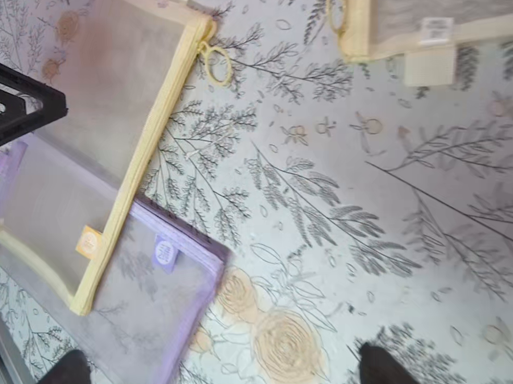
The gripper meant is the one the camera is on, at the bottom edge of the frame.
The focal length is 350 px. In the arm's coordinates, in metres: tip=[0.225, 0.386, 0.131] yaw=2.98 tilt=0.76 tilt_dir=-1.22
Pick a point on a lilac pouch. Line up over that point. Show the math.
Lilac pouch: pixel (133, 336)
Where the gripper would land: (310, 304)
Gap right in the image: about -0.127 m
Gap up in the image: about -0.031 m
Image right, in the arm's axes = (cos(yaw), sin(yaw)) = (cos(2.98), sin(2.98)) = (-0.987, 0.161)
Image up, in the arm's axes = (-sin(yaw), cos(yaw)) = (-0.161, -0.987)
Move = gap right * image right + gap up * image up = -0.127 * (-0.987, 0.161) + (-0.031) * (-0.161, -0.987) = (0.130, 0.010) m
Goal = tip + move = (0.225, 0.386) + (0.130, 0.010) = (0.355, 0.396) m
Distance to move = sqrt(0.130^2 + 0.010^2) = 0.130 m
Lined up to begin with (within 0.02 m)? 0.130 >= 0.02, so no
